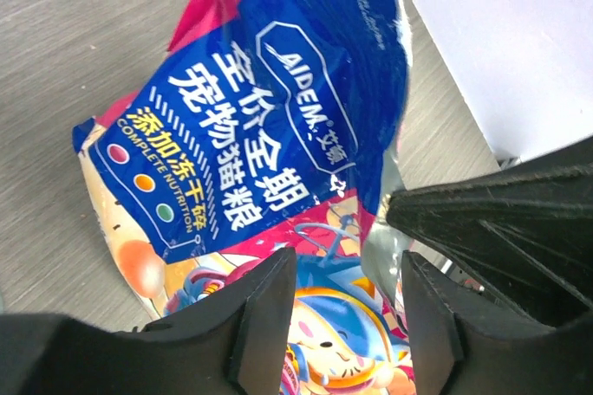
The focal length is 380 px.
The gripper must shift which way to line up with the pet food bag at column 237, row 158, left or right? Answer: left
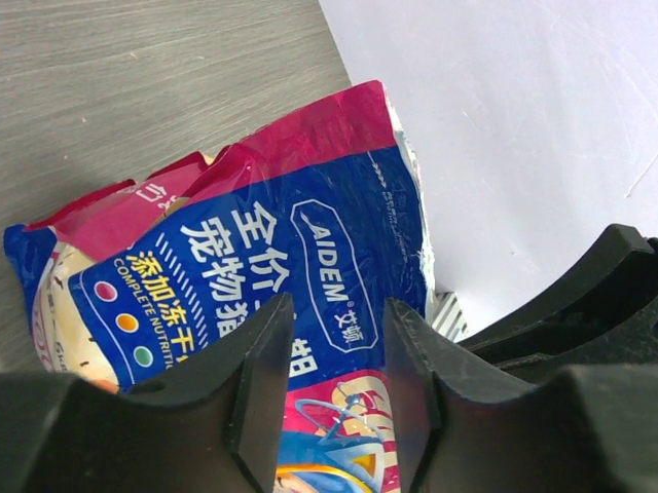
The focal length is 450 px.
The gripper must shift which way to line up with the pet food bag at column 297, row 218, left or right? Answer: left
